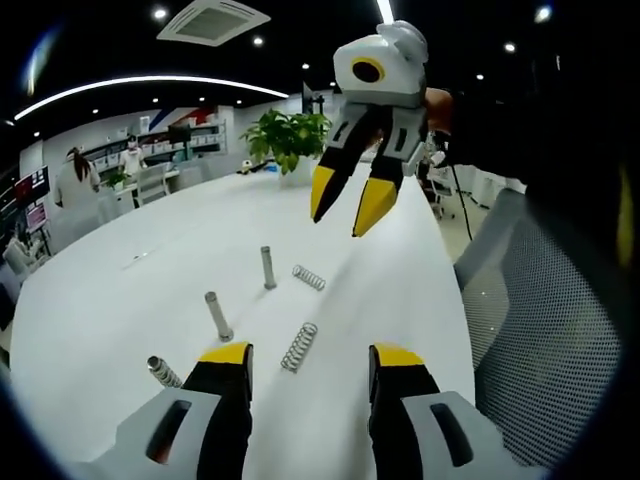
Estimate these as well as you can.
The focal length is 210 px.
Query: Measure the straight-line distance from the loose spring located at [300, 345] to point [437, 183].
Result: roughly 322.7 cm
Query: In this image, which is closer: the loose spring located at [300, 345] or point [186, 258]?
Result: It's the loose spring located at [300, 345].
Query: From the camera's viewpoint, is point [194, 283] closer in than point [360, 85]? Return a boolean.
Result: False
